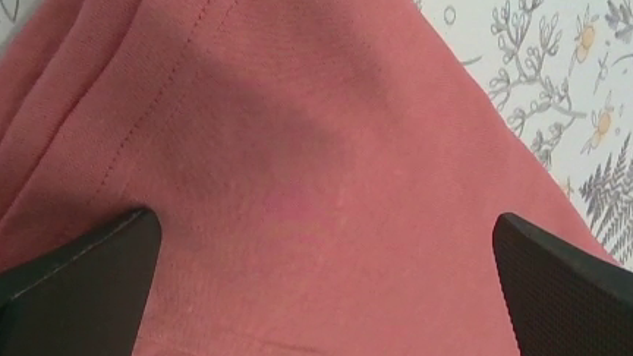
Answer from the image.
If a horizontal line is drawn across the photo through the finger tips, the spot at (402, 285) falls below it.
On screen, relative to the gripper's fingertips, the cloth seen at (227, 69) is higher.
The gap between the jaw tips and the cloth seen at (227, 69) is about 5 cm.
